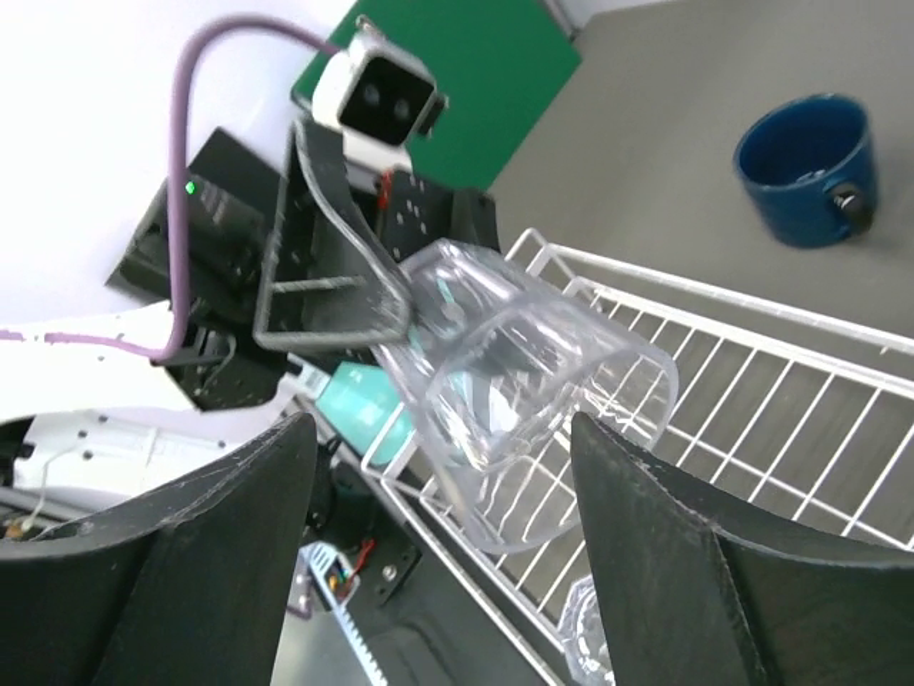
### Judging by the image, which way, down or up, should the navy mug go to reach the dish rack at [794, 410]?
Down.

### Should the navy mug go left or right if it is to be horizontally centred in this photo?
Left.

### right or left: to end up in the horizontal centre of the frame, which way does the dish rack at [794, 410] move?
Left.

